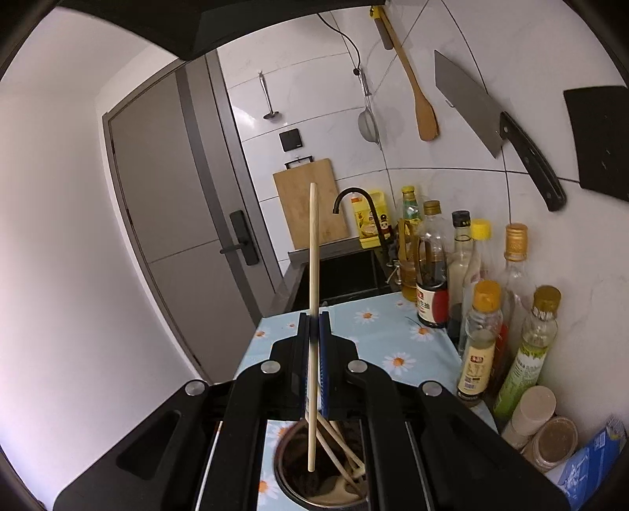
**Question:** the depth at the point at 159,272?
**Answer:** 1.301 m

**Question:** Who's farther from the camera here, the point at 348,217 or the point at 376,363?
**Answer:** the point at 348,217

**Question:** Quick one: depth of the point at 515,325?
**Answer:** 0.207 m

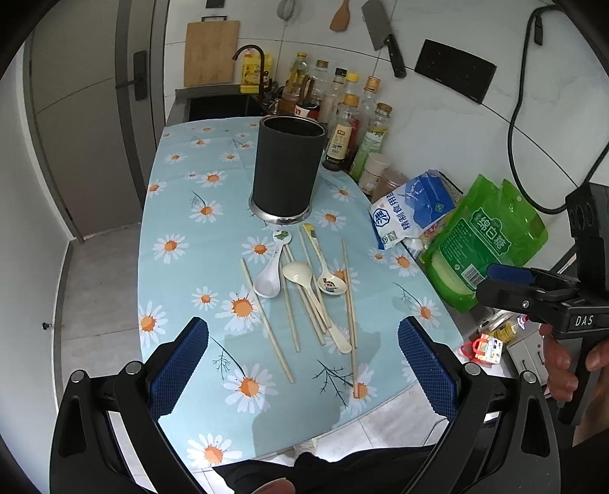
**Question:** the depth at the point at 369,145?
**Answer:** 0.484 m

**Question:** Who's farther from the camera here, the daisy-print table located at 183,274 or the sink located at 225,106?
**Answer:** the sink

**Question:** Quick one: depth of the green bag located at 491,236?
**Answer:** 0.289 m

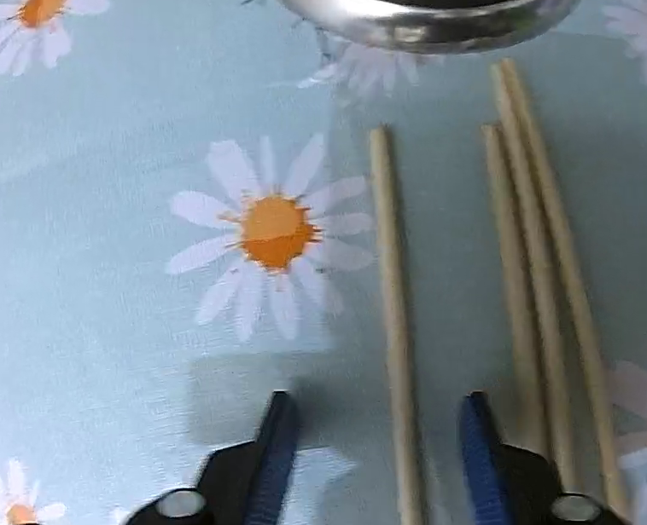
**Question:** the depth at the point at 236,135?
**Answer:** 0.144 m

**Question:** Who's farther from the camera here, the point at 249,31 or the point at 428,343?
**Answer:** the point at 249,31

**Question:** Quick one: depth of the point at 297,426?
**Answer:** 0.125 m

